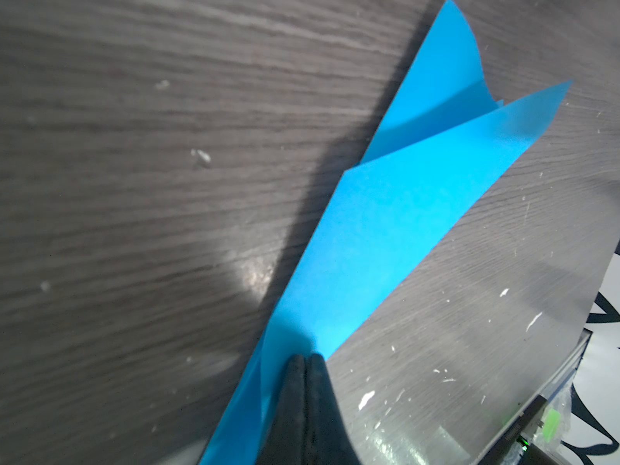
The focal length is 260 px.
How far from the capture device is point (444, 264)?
13.6 cm

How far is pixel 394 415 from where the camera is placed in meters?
0.157

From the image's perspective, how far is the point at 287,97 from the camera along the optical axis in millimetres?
67

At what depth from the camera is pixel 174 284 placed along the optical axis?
6.6cm

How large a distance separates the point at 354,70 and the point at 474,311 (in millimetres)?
167

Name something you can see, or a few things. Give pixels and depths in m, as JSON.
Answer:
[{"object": "paper", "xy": [398, 217], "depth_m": 0.094}]

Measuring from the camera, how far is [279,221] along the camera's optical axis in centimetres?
7.7

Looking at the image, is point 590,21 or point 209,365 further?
point 590,21

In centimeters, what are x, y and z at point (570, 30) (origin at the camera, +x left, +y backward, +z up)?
(-13.8, -13.7, 10.0)

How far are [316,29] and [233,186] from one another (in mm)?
43

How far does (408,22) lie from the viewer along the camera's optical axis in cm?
8.0

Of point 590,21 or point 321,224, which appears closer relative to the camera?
point 321,224

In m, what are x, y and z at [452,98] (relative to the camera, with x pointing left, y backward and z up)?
(-0.051, -0.092, 0.045)

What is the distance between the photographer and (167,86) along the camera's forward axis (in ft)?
0.173

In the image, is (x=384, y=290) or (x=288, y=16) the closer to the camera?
(x=288, y=16)

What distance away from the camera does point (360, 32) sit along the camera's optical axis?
0.072 meters

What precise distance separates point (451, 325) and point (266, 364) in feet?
0.416

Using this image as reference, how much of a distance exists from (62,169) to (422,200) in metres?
0.102
